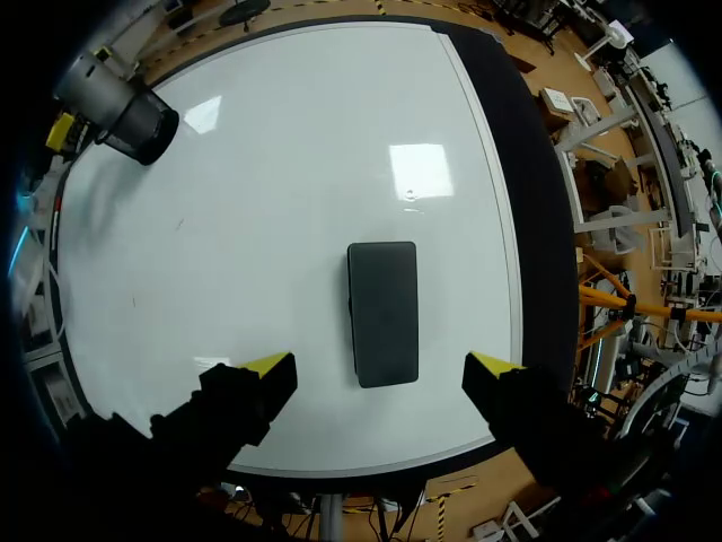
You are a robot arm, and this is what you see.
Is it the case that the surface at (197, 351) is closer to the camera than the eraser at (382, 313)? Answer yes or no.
no
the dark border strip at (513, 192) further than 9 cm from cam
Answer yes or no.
yes
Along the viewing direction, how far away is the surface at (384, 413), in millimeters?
That's 208 mm.
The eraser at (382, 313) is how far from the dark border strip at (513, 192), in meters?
Roughly 0.195 m in a straight line.
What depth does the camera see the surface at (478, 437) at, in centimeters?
I'd say 22.1 cm.
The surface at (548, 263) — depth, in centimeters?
Maybe 22.5 cm.
